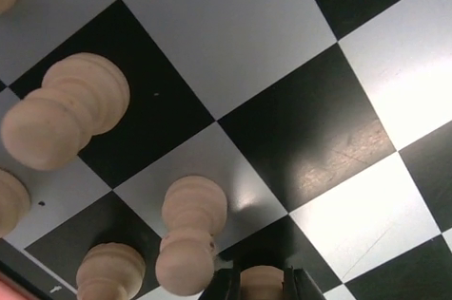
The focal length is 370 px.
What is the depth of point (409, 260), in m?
0.108
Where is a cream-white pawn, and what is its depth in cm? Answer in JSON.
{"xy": [83, 98], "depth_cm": 6.5}
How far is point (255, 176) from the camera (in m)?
0.092
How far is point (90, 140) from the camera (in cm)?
8.5
